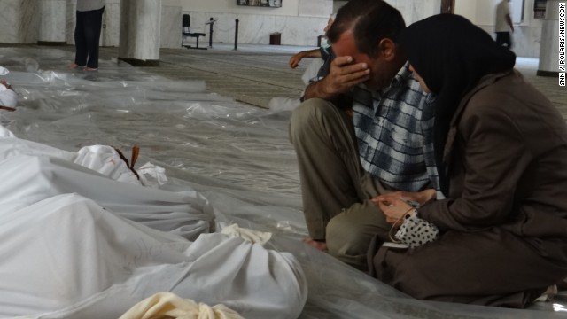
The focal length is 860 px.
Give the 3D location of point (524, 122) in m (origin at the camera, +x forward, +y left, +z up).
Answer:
(2.47, -0.69, 0.11)

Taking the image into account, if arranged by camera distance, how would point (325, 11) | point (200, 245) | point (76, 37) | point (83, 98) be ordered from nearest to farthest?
point (200, 245)
point (83, 98)
point (76, 37)
point (325, 11)

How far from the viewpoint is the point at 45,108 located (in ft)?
22.9

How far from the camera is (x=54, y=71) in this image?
10.1m

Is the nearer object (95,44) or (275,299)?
(275,299)

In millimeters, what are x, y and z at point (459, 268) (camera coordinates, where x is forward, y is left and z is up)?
(2652, -544, -339)

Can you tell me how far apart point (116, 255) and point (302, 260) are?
0.97 m

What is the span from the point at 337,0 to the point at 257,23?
13.0 metres

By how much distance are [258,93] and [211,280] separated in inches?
289

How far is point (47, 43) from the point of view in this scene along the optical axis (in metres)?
17.6

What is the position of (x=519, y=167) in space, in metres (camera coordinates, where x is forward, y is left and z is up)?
(2.47, -0.68, -0.02)

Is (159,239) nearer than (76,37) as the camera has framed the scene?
Yes

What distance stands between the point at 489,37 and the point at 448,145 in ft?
1.13

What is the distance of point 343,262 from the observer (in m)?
3.01

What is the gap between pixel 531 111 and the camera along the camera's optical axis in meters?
2.50

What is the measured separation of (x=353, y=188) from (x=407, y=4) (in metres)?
10.7

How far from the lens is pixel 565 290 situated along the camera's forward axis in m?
2.92

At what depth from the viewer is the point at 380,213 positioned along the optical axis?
299 cm

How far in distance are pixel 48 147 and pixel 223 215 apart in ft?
2.62

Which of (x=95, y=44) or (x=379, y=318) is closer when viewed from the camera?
(x=379, y=318)

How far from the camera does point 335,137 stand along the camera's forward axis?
10.5 ft

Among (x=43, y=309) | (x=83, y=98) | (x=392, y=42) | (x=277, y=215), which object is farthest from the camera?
(x=83, y=98)

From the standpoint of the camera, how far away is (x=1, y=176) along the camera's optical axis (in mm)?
2494
